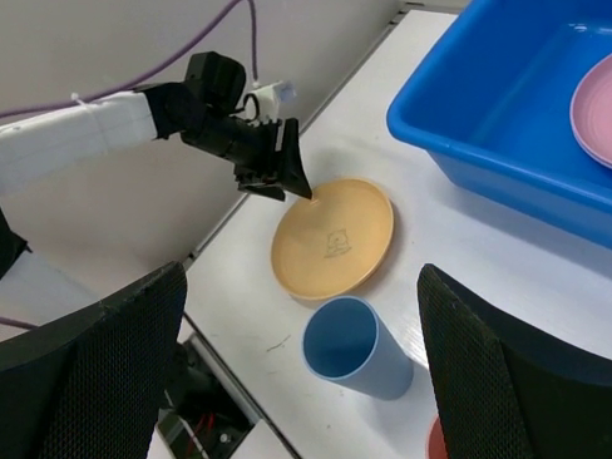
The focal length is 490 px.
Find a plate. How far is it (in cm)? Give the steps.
Location: (331, 238)
Endpoints: (284, 288), (381, 191)
Apparent span = sqrt((381 - 284)**2 + (288 - 191)**2) = 137 px
Physical span ~ 19.6 cm
Distance from the camera = focal length * physical span / apparent span = 490 * 19.6 / 137 = 70.1 cm
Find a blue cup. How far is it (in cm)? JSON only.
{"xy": [351, 350], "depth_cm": 55.1}
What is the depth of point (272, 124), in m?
0.684
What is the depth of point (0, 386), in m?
0.063
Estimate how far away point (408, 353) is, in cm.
57.5
